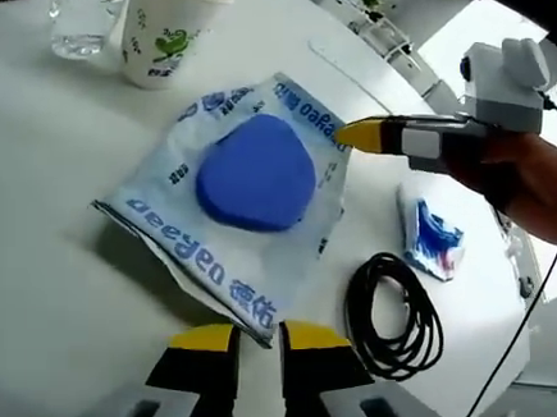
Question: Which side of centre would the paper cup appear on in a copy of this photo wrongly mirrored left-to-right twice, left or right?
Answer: Left.

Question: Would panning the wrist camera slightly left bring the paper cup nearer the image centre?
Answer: Yes.

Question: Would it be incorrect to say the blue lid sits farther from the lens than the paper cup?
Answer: No.

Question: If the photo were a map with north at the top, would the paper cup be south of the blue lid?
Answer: No.

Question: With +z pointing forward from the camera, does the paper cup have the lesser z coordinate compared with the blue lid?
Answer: Yes.

